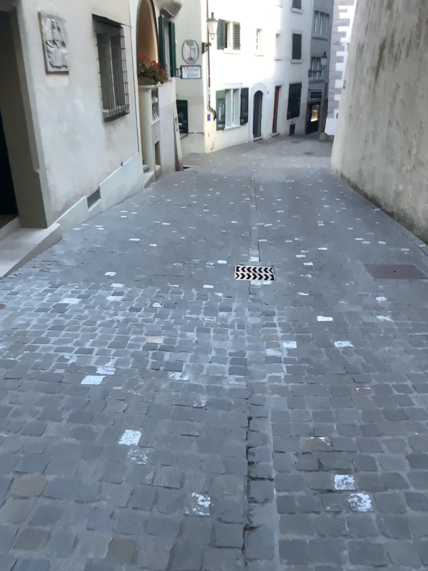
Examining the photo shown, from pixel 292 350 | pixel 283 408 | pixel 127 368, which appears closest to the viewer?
pixel 283 408

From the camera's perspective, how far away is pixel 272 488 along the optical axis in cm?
177

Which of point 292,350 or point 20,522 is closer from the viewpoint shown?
point 20,522

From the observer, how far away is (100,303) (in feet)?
11.5

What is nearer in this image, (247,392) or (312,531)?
(312,531)

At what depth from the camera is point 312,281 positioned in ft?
13.5

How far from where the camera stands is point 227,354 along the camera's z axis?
111 inches

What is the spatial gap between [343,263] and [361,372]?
7.00ft

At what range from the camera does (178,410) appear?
224cm

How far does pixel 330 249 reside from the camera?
4.97 m

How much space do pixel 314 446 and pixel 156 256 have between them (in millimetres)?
3113

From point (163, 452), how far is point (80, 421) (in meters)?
0.42

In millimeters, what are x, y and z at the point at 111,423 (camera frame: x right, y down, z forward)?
(-450, 640, 2094)

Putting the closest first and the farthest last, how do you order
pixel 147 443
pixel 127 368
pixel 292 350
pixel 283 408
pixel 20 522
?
pixel 20 522
pixel 147 443
pixel 283 408
pixel 127 368
pixel 292 350

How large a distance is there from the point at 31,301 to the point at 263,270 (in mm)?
2052

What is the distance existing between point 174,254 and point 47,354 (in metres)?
2.35

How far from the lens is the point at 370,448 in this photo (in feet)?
6.44

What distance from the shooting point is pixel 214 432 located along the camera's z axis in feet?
6.85

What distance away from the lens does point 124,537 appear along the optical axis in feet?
4.99

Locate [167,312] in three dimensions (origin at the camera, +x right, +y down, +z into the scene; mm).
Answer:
(-331, 238, 3410)

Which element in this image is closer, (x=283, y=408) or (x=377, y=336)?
(x=283, y=408)

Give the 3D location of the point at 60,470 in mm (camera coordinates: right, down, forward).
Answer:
(-584, 731, 1805)

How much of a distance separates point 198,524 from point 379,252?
3.91 metres
